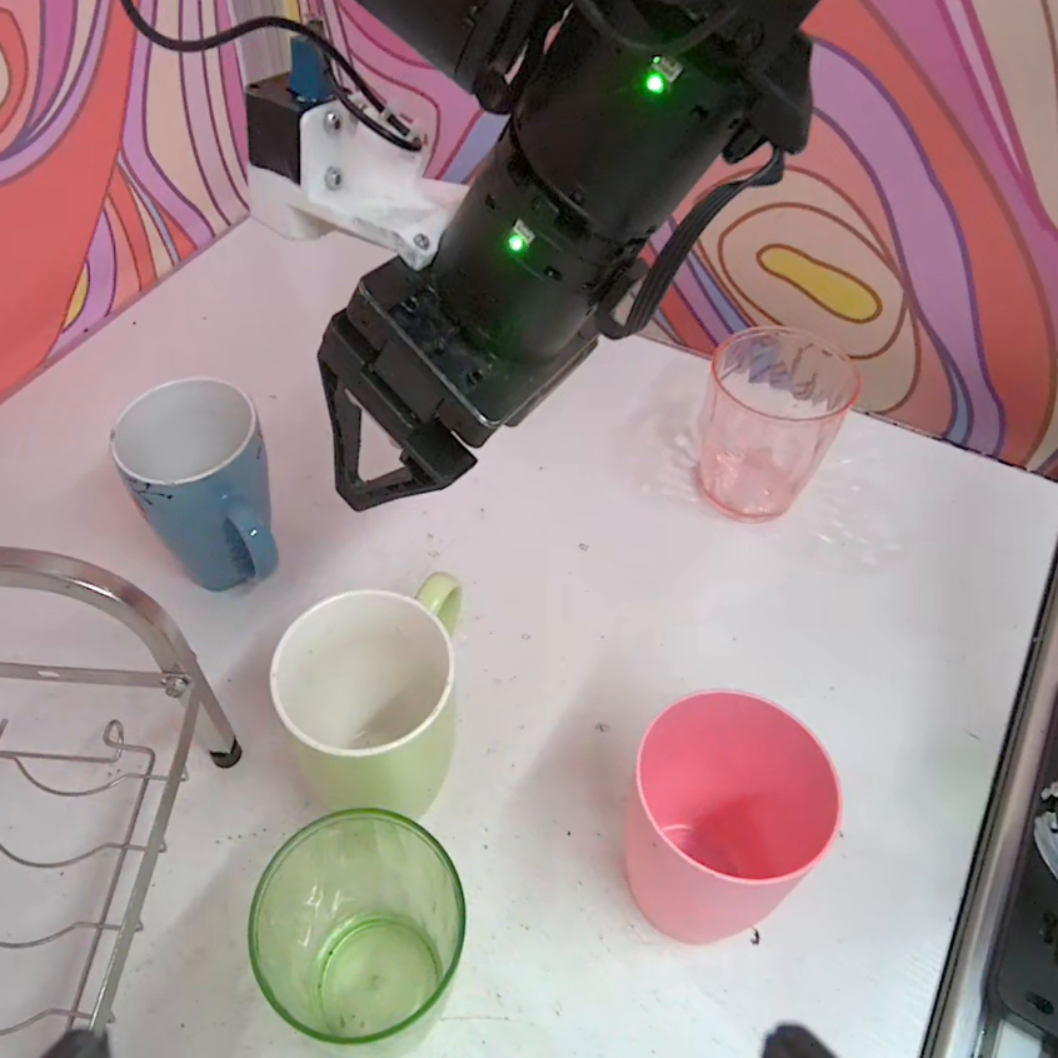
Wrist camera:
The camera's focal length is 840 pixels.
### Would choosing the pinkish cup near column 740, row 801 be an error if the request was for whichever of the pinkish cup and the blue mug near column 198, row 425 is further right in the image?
no

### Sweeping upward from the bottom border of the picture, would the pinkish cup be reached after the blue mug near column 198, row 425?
no

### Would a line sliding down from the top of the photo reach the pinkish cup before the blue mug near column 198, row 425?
no

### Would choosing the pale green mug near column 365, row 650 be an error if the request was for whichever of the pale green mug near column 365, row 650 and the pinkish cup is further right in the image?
yes

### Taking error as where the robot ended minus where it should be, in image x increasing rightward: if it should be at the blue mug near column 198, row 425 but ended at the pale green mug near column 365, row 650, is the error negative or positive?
positive

